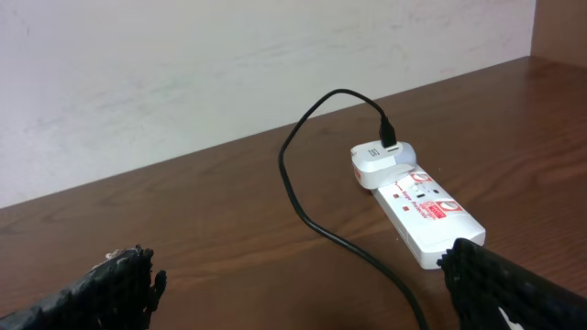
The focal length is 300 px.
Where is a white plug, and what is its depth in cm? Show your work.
Pixel: (382, 164)
Edges: (354, 170), (415, 154)
Span in the image = sqrt((415 - 354)**2 + (170 - 154)**2) = 63 px
Actual span ~ 7.2 cm
Distance = focal length * actual span / span in the image = 300 * 7.2 / 63 = 34.3 cm
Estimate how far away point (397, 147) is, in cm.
34.5
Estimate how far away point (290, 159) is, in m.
0.496
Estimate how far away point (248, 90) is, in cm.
57.9
